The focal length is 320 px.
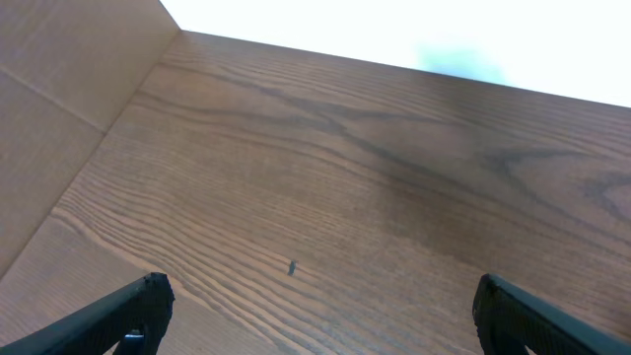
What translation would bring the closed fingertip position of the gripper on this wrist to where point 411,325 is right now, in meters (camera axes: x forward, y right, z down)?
(0.194, 0.086, 0.100)

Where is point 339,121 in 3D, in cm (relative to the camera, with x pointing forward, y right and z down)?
(39.7, 2.7, -7.0)

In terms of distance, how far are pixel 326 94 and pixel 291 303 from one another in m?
0.257

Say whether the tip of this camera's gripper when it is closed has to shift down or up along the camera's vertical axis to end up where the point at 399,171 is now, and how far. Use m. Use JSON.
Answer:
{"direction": "up", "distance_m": 0.042}

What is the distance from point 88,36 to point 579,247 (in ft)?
1.999

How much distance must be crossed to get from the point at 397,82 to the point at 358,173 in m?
0.133

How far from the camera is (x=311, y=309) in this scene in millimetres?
315

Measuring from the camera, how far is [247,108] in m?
0.438

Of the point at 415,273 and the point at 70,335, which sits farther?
the point at 415,273

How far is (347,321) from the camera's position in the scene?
30.2 centimetres

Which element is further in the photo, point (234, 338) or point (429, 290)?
point (234, 338)

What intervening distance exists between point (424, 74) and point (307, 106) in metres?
0.152

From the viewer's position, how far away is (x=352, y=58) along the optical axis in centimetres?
43.3

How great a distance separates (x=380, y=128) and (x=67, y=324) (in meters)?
0.350

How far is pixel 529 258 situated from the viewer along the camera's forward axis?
290 mm

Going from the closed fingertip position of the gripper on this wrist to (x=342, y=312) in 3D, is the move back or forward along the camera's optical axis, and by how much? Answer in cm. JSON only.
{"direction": "forward", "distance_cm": 21.2}

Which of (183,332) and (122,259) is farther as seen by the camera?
(122,259)

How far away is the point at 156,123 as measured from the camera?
1.530ft

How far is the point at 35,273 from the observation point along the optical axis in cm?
40.5

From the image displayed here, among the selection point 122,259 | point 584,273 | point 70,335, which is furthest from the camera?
point 122,259

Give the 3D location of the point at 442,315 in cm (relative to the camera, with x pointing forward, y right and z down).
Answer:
(28.7, 11.2, 12.3)

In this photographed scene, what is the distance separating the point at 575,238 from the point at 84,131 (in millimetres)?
603

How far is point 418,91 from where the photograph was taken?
0.389 meters

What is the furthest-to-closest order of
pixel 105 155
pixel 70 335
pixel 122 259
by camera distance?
1. pixel 105 155
2. pixel 122 259
3. pixel 70 335

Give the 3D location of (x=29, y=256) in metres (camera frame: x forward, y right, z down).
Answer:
(0.419, -0.382, 0.104)

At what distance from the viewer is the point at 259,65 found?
0.467 metres

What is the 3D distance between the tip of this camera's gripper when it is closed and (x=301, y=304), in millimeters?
242
